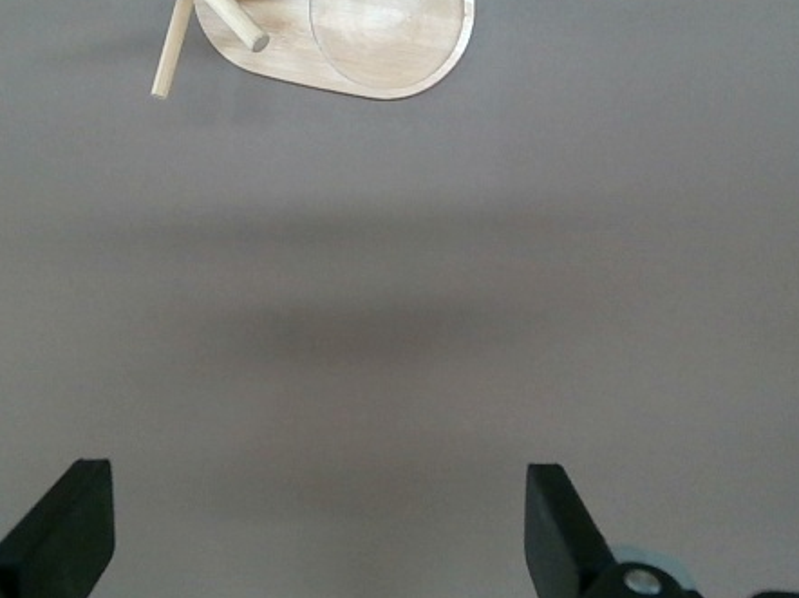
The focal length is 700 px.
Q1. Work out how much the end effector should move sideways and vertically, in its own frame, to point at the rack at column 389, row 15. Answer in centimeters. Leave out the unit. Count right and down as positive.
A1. (2.7, -18.2)

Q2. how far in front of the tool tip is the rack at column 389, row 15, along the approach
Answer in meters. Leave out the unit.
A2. 0.404

